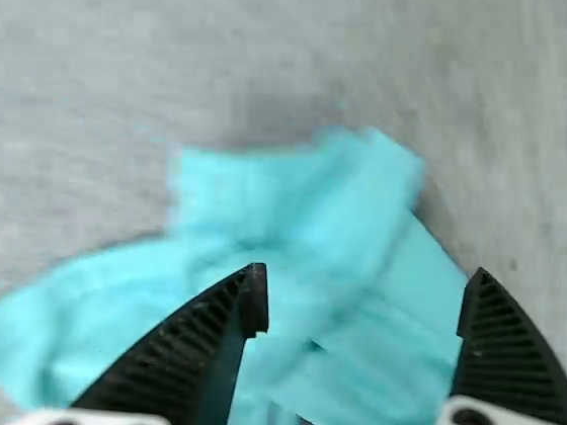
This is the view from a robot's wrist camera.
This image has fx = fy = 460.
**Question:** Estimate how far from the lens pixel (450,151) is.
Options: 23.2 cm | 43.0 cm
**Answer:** 23.2 cm

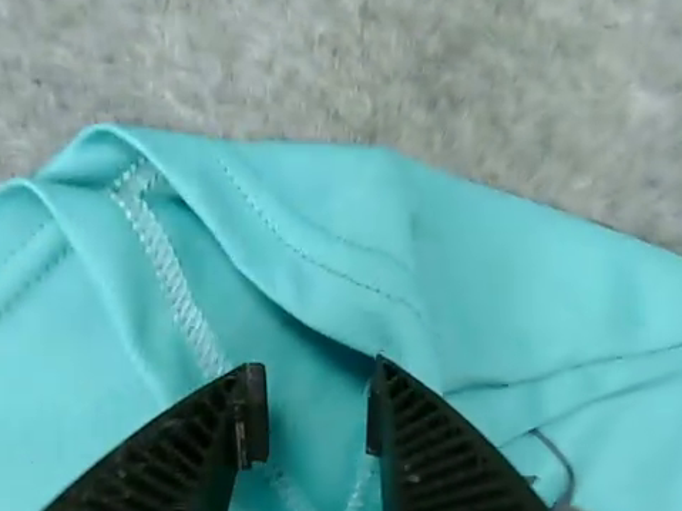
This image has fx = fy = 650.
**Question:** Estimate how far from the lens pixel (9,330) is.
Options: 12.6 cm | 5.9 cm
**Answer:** 12.6 cm

